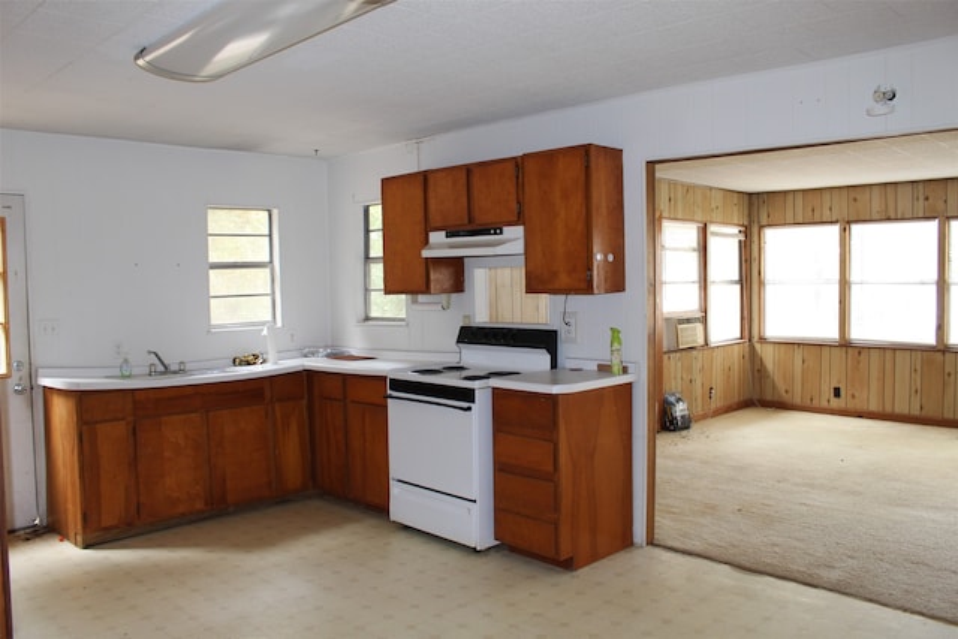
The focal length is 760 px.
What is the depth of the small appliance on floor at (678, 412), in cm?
721.1
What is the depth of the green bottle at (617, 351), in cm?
413.7
